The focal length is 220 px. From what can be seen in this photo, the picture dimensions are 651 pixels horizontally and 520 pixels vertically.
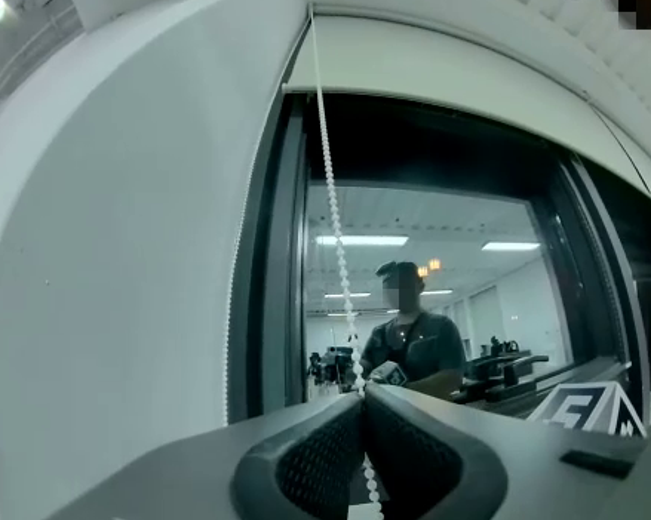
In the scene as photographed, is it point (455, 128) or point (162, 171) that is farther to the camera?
point (455, 128)

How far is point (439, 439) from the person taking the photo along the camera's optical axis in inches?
1.91

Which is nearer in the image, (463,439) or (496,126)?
(463,439)

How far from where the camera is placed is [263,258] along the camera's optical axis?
1.090ft

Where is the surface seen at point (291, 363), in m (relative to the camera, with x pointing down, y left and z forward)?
(0.142, 0.050, 0.289)

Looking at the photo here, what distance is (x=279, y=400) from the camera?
0.257 metres

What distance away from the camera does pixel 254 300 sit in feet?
0.965

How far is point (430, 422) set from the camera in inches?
2.25

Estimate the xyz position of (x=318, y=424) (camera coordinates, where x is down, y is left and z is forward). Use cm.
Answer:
(5.6, 0.4, 6.5)

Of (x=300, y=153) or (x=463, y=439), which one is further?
(x=300, y=153)

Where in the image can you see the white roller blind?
(448, 62)

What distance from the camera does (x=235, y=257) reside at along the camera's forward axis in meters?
0.299

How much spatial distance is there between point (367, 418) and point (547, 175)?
90.8cm

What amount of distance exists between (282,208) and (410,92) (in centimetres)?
42.8

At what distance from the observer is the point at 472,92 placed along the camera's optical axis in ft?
1.550

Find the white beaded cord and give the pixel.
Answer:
(334, 203)

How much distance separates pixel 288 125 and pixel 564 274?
83.2cm

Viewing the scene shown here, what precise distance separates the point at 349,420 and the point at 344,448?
12mm

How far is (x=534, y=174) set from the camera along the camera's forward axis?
0.546 meters
